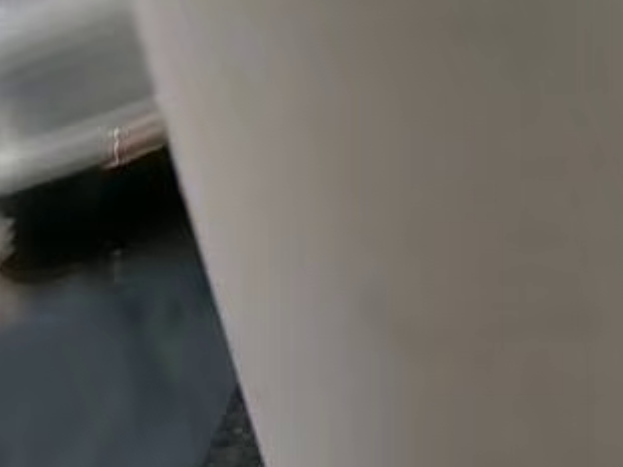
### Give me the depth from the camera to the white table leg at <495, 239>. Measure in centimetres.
5.1 cm

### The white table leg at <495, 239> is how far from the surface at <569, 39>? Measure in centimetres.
1.3 cm

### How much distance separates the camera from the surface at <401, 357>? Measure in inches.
2.2 in

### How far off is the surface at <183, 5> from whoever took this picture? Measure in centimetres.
5.5 cm

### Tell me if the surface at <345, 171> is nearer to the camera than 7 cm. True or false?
True

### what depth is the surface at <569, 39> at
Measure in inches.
1.8 in

